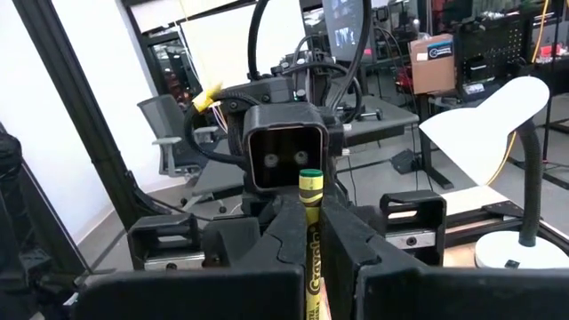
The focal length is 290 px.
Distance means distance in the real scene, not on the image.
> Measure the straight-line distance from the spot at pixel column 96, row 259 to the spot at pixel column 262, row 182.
2.907 m.
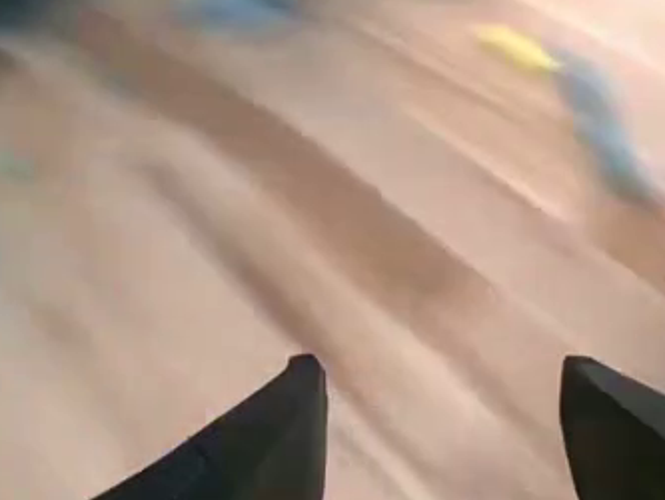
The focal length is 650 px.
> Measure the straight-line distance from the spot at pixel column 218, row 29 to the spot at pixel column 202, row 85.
0.044 m.
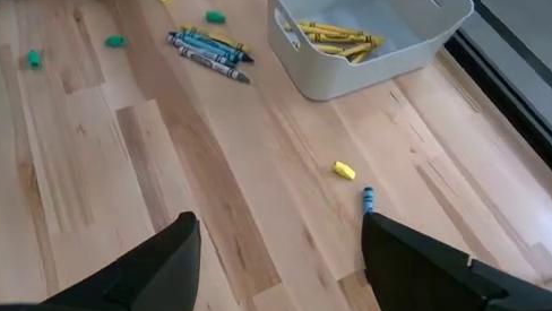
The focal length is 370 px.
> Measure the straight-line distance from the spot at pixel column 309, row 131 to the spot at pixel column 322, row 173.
0.050 m.
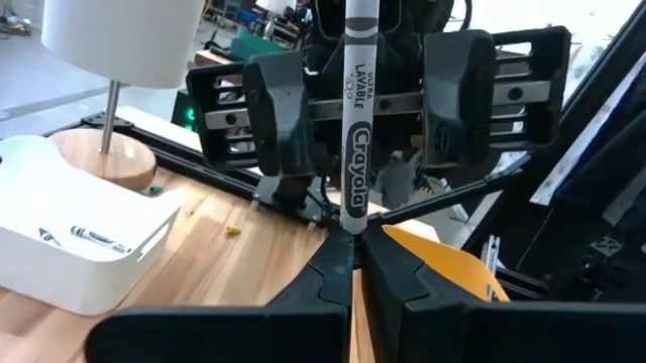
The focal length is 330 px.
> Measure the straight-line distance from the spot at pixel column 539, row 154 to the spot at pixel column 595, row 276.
0.298 m.
